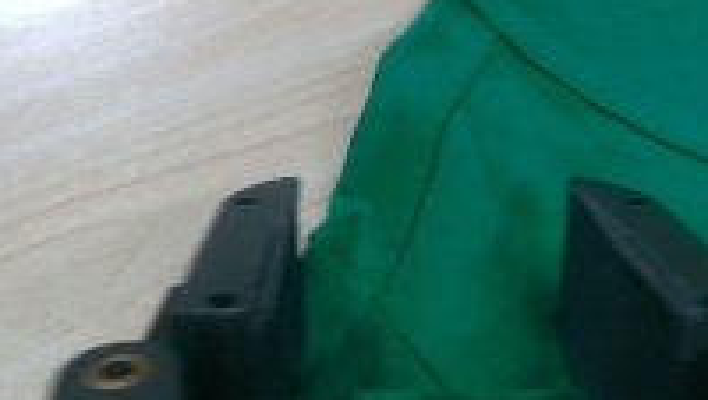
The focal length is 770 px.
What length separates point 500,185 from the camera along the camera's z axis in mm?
105

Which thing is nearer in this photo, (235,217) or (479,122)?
(235,217)

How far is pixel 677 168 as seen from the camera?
0.108m

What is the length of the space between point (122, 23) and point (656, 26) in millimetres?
92

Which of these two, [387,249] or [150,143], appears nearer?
[387,249]

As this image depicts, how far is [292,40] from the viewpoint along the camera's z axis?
13.6 centimetres

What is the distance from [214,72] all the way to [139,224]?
0.031 metres

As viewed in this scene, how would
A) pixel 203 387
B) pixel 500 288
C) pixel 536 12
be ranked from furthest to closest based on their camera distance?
pixel 536 12 → pixel 500 288 → pixel 203 387

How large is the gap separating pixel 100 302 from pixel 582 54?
82 millimetres

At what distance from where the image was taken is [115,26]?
0.452 feet

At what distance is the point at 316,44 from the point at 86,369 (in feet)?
0.271

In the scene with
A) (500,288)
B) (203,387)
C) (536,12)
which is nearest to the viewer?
(203,387)

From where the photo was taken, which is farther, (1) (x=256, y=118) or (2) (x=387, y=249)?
(1) (x=256, y=118)

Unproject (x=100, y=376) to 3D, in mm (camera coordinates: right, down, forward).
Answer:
(-22, 15, 66)

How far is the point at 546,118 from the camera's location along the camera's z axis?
0.371 feet

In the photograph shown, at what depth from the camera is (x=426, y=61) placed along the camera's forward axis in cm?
12.0

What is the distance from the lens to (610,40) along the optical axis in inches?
4.77

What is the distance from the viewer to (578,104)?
115mm

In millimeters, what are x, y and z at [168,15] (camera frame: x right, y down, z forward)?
(-34, -33, 139)

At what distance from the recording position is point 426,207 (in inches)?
4.09

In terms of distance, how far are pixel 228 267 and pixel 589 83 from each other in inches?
2.60

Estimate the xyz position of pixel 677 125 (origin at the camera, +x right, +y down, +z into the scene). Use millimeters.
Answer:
(47, -11, 111)

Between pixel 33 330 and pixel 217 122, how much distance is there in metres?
0.043
